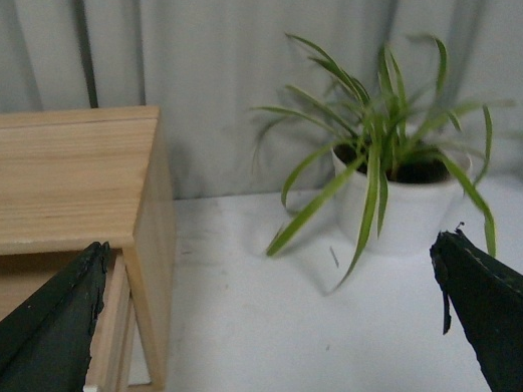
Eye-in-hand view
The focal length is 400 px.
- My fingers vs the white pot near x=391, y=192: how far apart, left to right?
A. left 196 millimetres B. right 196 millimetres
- B.
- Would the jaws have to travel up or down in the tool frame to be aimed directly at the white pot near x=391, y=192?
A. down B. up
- A.
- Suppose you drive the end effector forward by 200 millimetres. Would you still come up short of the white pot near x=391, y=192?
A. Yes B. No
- A.
